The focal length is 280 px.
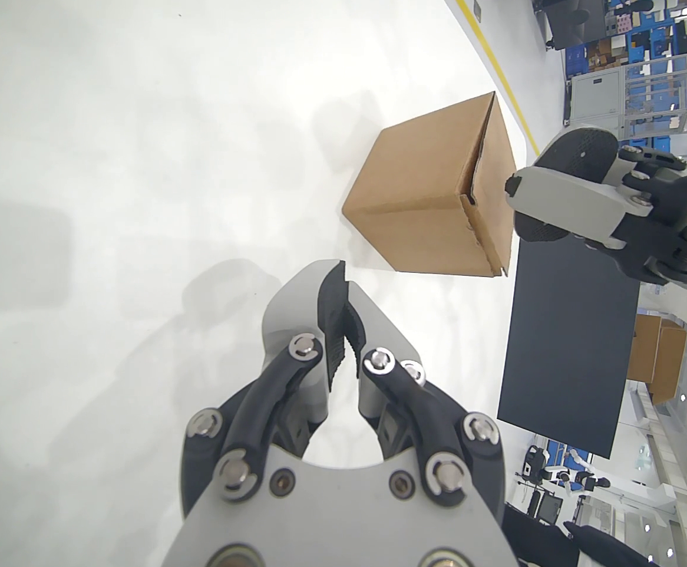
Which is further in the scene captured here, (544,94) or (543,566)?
(544,94)

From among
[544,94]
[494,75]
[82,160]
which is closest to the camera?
[82,160]

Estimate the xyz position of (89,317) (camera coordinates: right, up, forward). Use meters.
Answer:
(-0.093, -0.012, 0.099)

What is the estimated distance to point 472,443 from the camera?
70mm

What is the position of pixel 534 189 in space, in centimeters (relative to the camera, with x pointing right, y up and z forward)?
(8.7, 4.3, 12.6)

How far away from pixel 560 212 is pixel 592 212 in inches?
0.46

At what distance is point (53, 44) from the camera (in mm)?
83

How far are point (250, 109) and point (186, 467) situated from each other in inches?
5.91

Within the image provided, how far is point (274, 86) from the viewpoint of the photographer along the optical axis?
14.7cm

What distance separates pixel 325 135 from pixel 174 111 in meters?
0.087

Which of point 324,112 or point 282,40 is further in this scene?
point 324,112

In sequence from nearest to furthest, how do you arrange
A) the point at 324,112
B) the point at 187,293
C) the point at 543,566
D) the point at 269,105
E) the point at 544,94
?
the point at 187,293
the point at 269,105
the point at 324,112
the point at 543,566
the point at 544,94

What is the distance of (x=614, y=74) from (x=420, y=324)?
6765mm

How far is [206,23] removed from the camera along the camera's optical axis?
119 millimetres

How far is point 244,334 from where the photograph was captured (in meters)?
0.145

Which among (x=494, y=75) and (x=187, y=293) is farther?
(x=494, y=75)

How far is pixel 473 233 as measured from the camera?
0.154 meters

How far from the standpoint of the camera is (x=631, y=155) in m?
0.128

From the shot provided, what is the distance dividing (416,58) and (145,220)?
0.258m

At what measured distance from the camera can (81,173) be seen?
9.4cm

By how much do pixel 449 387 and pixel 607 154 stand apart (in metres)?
0.295

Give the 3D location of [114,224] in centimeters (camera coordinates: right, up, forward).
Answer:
(-8.7, 2.2, 10.2)

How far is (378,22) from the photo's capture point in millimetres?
201
